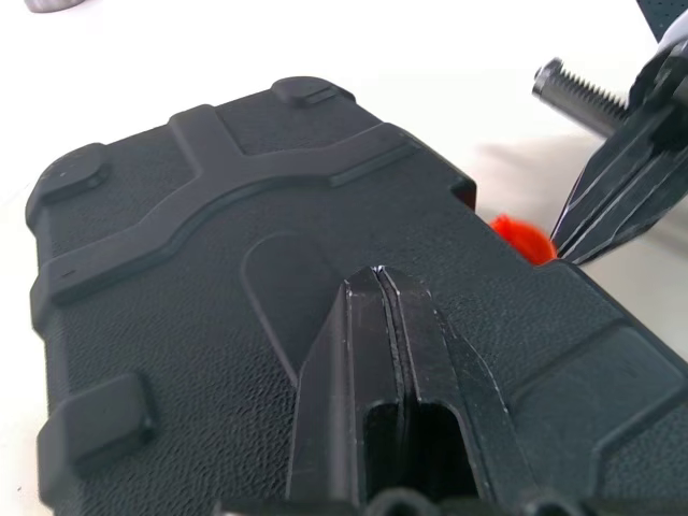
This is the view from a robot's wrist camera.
So how far is the surface at x=340, y=172 from the surface at x=511, y=452 (inches)? Return JSON. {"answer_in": 3.7}
Give me the range from the camera to the surface at x=323, y=130. Report lengths in inches. Return JSON. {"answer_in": 5.8}
Is the camera more than 2 inches away from the surface at x=503, y=390? Return JSON. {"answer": true}
Find the real distance, not the image one, between the surface at x=86, y=311 and the surface at x=282, y=281. Report lengths in inches. Return JSON. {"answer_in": 2.0}
